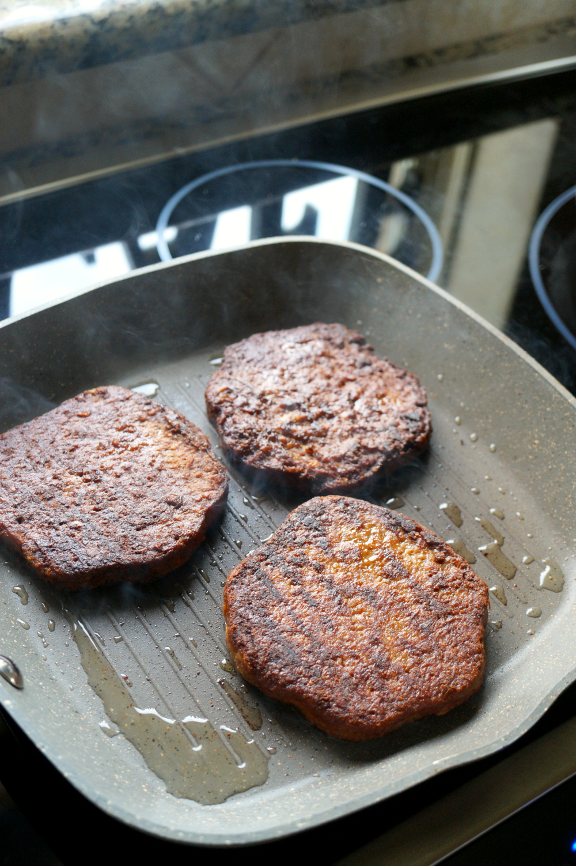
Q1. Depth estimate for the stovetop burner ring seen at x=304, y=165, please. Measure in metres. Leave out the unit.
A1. 0.625

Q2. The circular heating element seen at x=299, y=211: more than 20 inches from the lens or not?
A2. yes

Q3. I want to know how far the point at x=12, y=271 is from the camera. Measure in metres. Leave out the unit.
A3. 0.538

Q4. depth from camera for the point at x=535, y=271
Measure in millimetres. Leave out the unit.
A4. 578

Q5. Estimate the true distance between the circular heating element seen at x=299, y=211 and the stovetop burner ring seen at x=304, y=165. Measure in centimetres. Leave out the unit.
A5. 4.0

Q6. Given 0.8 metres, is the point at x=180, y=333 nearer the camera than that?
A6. yes

